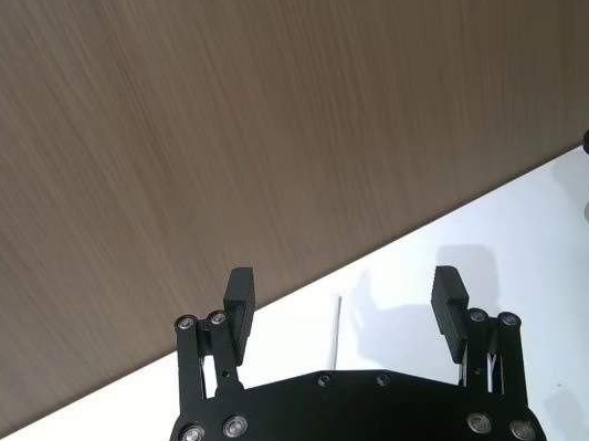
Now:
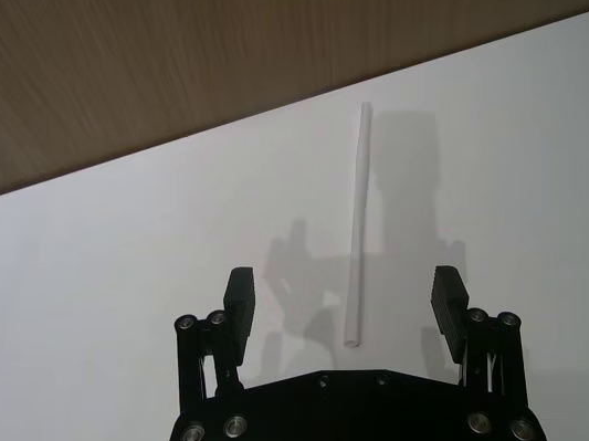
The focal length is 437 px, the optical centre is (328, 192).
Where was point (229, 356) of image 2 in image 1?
on the gripper
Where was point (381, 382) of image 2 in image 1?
on the gripper
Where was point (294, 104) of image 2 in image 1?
[277, 301]
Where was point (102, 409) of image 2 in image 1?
out of view
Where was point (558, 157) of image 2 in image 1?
hidden
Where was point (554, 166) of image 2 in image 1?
hidden
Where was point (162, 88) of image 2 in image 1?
[161, 310]
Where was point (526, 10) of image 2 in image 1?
[473, 182]
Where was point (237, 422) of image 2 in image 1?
on the gripper
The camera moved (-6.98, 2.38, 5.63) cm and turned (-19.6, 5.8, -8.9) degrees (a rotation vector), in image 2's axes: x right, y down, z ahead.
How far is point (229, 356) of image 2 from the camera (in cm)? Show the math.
Same point in image 1: it moves with the camera, so can't triangulate
Depth by eye ~ 14.5 cm
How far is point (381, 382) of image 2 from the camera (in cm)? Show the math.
Same point in image 1: it moves with the camera, so can't triangulate
Depth by eye ~ 11.9 cm
